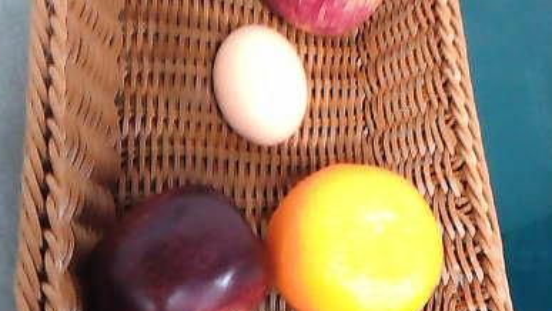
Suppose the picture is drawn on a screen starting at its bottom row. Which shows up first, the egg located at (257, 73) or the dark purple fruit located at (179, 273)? the dark purple fruit
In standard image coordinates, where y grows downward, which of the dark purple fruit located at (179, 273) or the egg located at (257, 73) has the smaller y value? the egg
